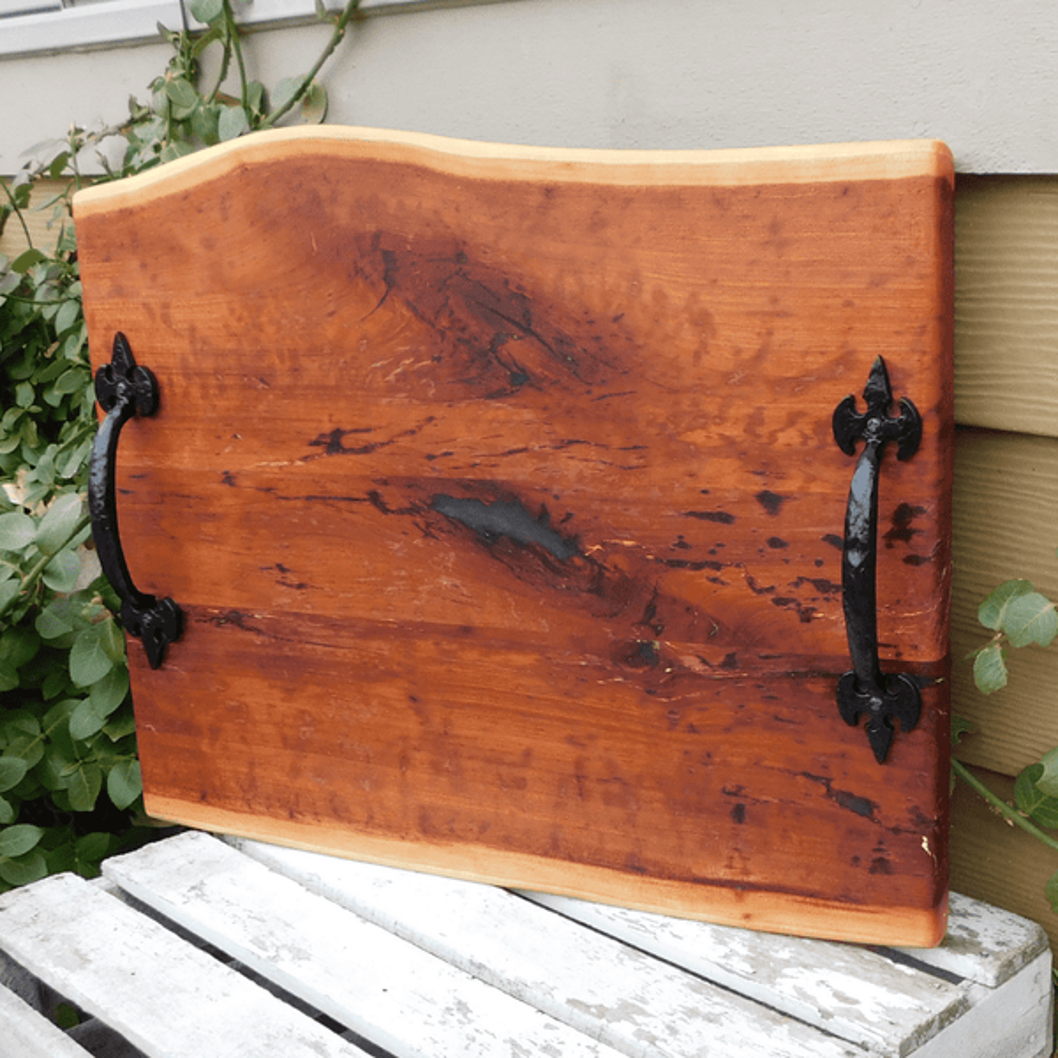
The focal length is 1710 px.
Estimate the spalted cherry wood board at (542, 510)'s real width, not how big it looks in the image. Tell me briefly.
Best guess: 53.7 cm.
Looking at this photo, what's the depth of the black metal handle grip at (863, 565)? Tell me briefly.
Depth: 81.0 cm.
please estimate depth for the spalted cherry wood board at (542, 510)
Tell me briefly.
About 91.9 cm.
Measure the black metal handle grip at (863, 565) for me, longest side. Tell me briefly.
About 19.5 cm.
